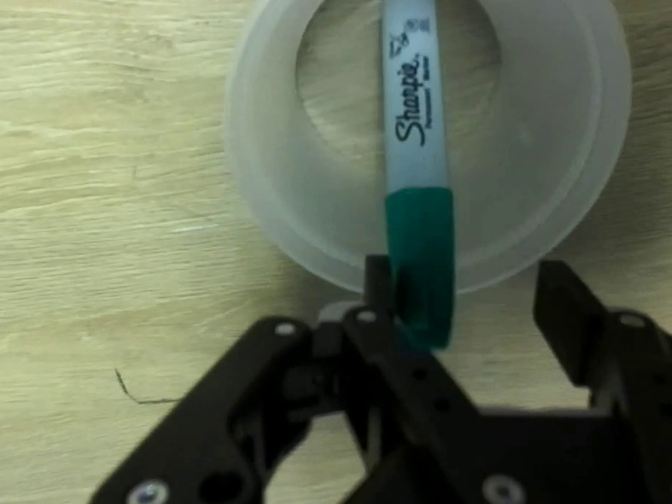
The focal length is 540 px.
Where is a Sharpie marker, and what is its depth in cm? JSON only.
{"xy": [418, 162], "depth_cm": 17.6}
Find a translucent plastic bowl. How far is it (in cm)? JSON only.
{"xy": [536, 132], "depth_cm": 19.0}
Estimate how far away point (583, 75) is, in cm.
15.7
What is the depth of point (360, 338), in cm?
11.6
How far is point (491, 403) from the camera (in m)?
0.309
